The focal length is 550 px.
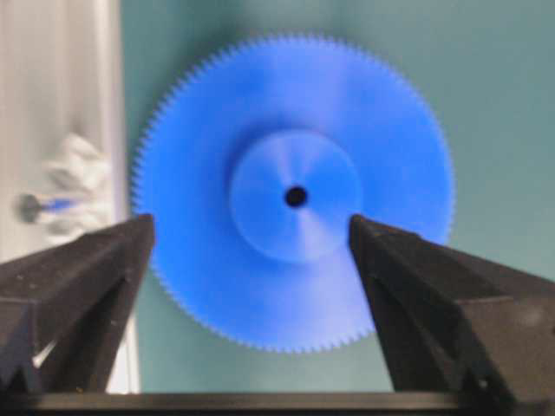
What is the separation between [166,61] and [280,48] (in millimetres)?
59

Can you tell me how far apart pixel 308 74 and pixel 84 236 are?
6.25 inches

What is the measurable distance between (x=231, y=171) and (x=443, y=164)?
103mm

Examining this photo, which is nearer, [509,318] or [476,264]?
[509,318]

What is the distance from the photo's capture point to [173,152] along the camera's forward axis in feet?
0.87

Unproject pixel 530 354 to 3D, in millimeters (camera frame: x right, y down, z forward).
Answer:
(42, 24, 88)

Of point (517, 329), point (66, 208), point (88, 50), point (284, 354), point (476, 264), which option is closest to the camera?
point (517, 329)

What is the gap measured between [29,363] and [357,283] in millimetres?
195

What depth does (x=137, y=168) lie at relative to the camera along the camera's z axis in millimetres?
277

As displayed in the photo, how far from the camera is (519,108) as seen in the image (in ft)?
0.92

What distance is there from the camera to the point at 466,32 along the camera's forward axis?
27.8 centimetres

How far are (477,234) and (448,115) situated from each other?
0.206 feet

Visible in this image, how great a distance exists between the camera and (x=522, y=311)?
92 mm

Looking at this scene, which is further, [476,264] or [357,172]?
[357,172]

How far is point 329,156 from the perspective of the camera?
0.26 metres

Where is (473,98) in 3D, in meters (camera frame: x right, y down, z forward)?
(0.105, -0.054, 0.280)

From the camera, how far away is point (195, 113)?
26.4 centimetres

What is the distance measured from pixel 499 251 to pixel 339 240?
0.09m

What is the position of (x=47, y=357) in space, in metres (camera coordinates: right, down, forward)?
(-0.051, 0.036, 0.128)

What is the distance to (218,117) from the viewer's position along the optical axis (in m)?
0.26

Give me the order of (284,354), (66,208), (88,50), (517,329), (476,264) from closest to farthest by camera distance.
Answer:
(517,329), (476,264), (66,208), (88,50), (284,354)

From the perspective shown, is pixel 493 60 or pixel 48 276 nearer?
pixel 48 276

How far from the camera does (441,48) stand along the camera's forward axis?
10.96 inches
